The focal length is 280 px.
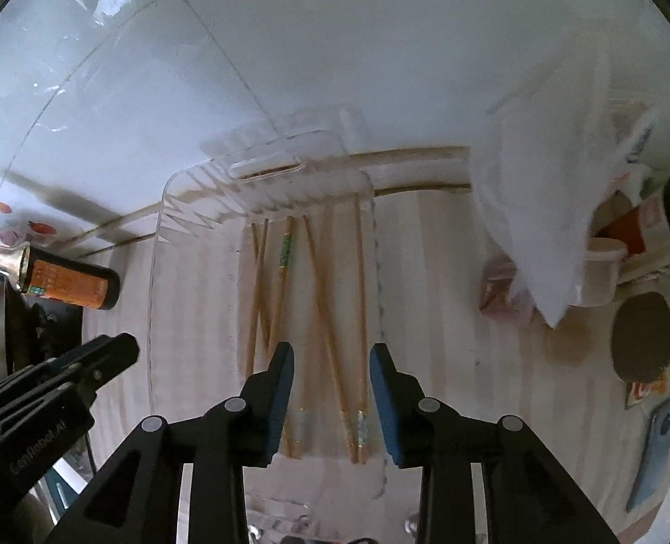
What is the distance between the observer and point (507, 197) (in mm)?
132

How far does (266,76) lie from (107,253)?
0.403 metres

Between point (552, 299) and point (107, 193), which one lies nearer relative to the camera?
point (552, 299)

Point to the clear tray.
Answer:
[155, 261]

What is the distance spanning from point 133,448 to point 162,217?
310 mm

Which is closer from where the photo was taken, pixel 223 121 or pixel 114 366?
pixel 114 366

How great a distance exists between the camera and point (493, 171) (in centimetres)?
14.6

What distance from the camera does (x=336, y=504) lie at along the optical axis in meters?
0.208

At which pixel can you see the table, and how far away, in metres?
(447, 311), 0.230 metres

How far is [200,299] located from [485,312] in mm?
289

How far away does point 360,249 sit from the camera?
0.259 metres

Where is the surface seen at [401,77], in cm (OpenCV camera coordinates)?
(4.2, -12.4, 14.5)

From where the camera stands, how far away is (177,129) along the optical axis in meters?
0.174

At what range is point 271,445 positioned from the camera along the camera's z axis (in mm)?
70

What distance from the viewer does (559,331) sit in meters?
0.199

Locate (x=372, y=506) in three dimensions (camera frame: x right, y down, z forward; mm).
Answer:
(37, 225, 201)

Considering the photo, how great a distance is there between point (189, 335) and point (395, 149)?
11.22 inches

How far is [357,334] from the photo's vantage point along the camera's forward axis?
24.3cm
